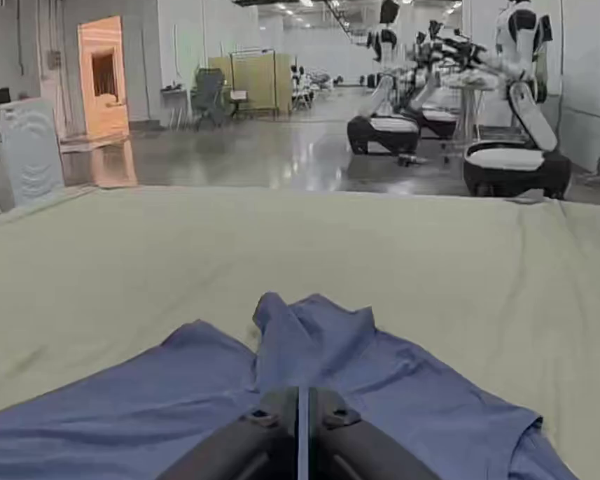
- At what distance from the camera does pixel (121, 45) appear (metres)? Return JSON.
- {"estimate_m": 6.458}
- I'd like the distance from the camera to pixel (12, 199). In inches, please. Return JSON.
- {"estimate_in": 90.5}
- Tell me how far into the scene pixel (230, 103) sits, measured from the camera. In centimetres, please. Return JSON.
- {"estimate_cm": 714.6}
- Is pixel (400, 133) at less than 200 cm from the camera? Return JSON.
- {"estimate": false}
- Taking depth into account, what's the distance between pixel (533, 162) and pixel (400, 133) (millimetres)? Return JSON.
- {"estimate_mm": 1650}
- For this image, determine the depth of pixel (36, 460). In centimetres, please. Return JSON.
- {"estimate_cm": 28.2}
